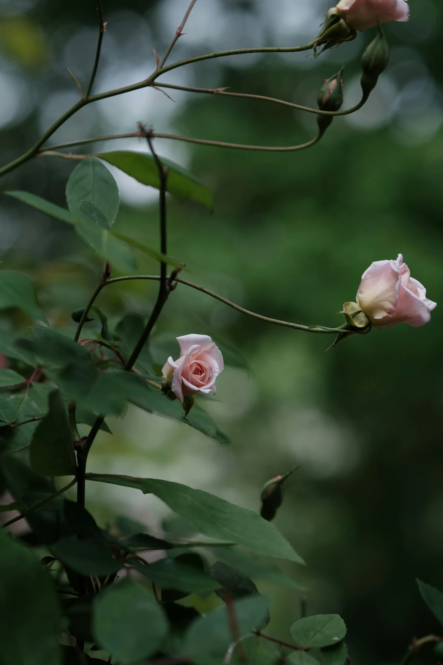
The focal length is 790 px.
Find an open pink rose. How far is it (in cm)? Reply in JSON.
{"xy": [393, 295], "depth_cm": 39.4}
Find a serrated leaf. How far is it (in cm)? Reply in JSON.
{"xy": [212, 515], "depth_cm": 33.7}
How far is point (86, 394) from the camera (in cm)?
30.1
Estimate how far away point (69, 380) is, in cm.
30.4
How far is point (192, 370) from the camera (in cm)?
38.0
